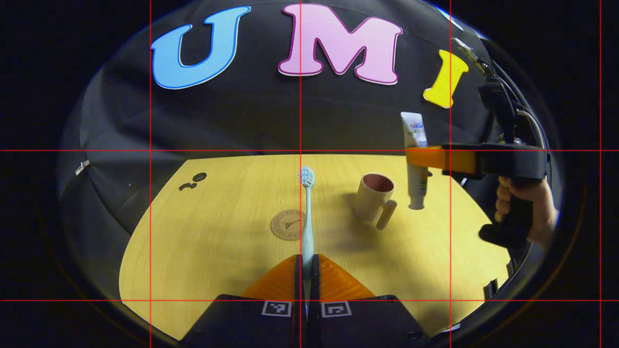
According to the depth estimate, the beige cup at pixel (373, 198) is 32.2 cm from the camera.
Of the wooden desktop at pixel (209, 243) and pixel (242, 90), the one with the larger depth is pixel (242, 90).
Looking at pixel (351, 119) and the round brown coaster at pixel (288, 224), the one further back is pixel (351, 119).
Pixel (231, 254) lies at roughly 26.8 cm from the camera.
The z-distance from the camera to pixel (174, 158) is 50.9 cm.
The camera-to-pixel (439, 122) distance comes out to 51.4 cm.
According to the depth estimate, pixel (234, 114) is 45.6 cm from the camera.
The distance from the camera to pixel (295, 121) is 51.7 cm.
